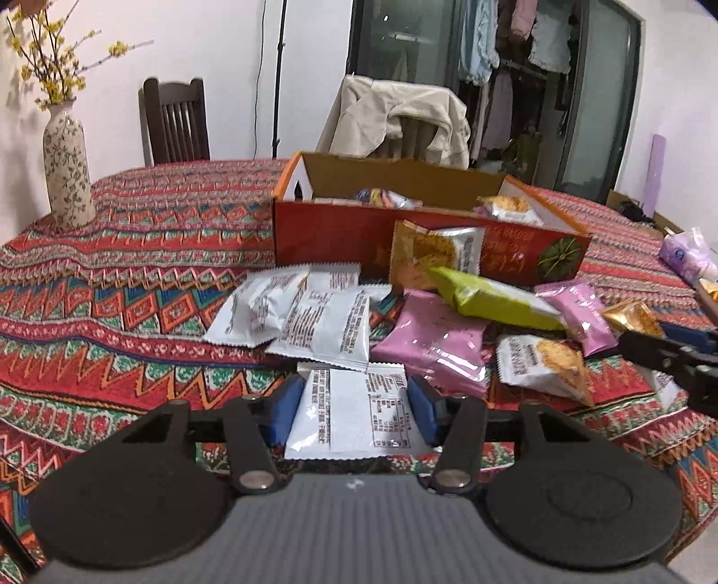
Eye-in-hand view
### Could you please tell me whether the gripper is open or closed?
Partly open, around a packet.

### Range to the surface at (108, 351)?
18.4 centimeters

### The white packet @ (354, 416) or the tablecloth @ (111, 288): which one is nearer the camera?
the white packet

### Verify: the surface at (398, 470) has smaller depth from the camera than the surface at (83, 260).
yes

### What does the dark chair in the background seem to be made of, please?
The chair seems to be made of dark wood.

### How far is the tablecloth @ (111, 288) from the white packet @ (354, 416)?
26.6 centimeters

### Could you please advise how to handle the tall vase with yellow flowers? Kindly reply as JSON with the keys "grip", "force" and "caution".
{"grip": "around the body of the vase, not by the flower stems", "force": "gentle but secure", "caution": "keep it upright and move slowly, as it could tip or break"}

